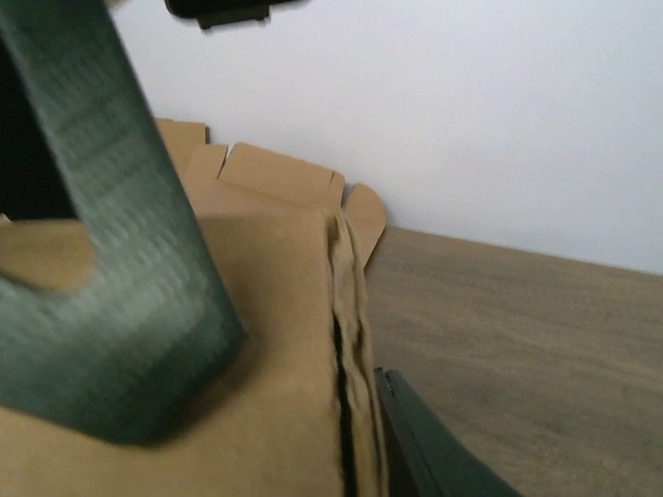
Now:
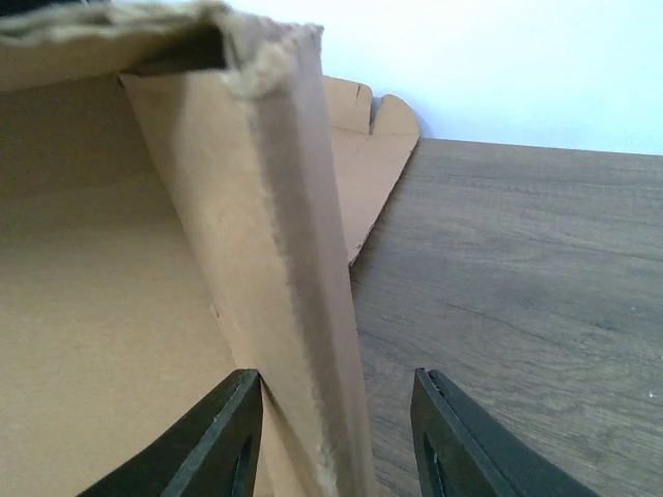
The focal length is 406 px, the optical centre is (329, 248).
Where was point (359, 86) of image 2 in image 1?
[333, 173]
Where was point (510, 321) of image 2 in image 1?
[467, 418]
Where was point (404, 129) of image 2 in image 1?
[372, 217]
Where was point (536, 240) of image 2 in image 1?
[490, 337]
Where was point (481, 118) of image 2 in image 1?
[442, 214]
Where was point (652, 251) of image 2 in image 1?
[591, 355]
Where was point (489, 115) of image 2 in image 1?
[449, 212]
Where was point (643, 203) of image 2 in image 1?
[583, 308]
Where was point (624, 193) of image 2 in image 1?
[566, 297]
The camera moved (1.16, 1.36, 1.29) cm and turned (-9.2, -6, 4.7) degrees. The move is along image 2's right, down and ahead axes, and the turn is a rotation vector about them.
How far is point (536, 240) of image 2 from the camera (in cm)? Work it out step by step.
Same point in image 1: (490, 337)
Lens distortion: small
Without the rotation = (490, 337) rotated by (9.2, 6, -4.7) degrees = (542, 258)
Disparity in y = 258 - 240 = 18 px
Pixels from centre = 258 - 248 = 10 px
Depth = (focal length · move down - pixels from centre · move ahead) / disparity = (406 · 1.36 - 10 · 1.29) / 18 = (552.16 - 12.9) / 18 = 539.26 / 18 = 30.0 cm
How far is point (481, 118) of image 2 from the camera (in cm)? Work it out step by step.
Same point in image 1: (442, 214)
Lens distortion: small
Without the rotation = (442, 214) rotated by (9.2, 6, -4.7) degrees = (487, 133)
Disparity in y = 133 - 118 = 15 px
Pixels from centre = 133 - 248 = -115 px
Depth = (focal length · move down - pixels from centre · move ahead) / disparity = (406 · 1.36 - (-115) · 1.29) / 15 = (552.16 - (-148.35)) / 15 = 700.51 / 15 = 46.7 cm
